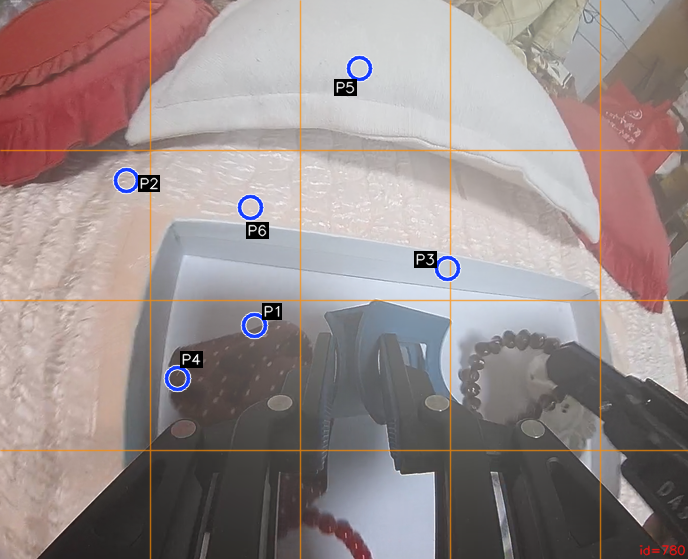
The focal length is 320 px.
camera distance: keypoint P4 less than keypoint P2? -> Yes
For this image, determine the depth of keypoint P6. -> 18.8 cm
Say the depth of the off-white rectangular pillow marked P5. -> 17.0 cm
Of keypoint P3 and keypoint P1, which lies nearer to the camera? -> Keypoint P1
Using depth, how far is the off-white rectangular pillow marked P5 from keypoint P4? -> 20.3 cm
